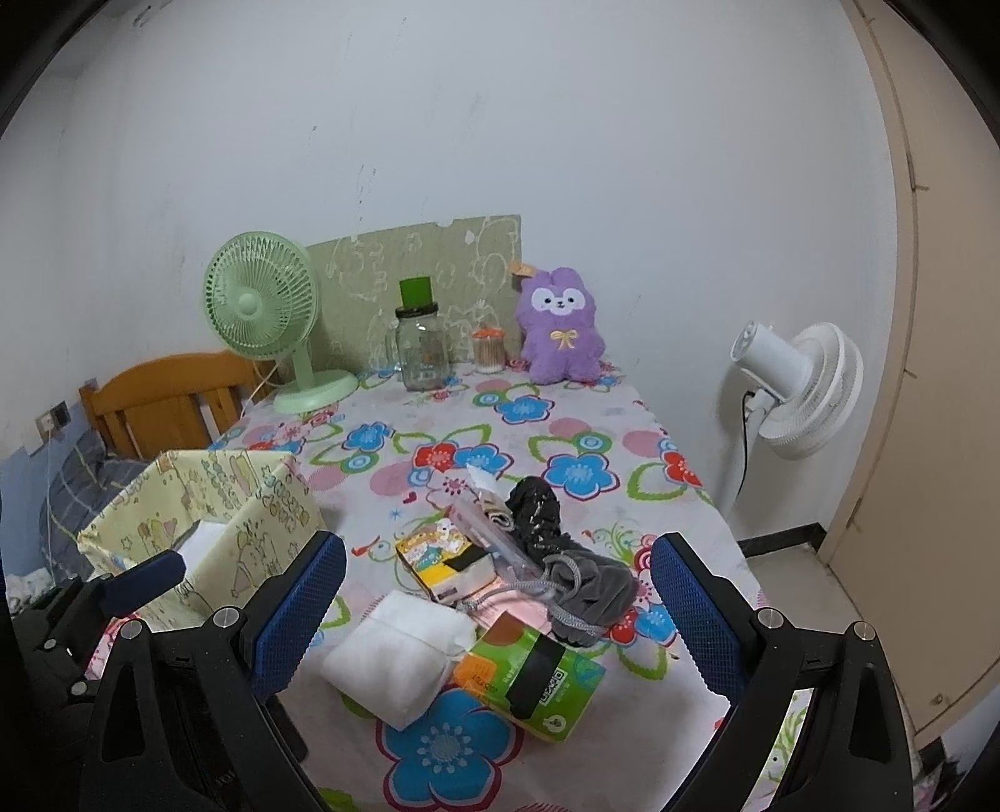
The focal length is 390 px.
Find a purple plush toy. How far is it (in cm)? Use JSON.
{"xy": [564, 345], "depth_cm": 60.1}
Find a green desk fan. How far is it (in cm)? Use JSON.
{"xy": [262, 288], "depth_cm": 47.4}
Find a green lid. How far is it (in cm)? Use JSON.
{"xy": [414, 292], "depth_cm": 58.2}
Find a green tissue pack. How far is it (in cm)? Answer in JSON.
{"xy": [519, 672], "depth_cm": 17.9}
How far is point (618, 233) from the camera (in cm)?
64.4
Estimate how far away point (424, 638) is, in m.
0.211
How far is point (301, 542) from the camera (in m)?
0.276
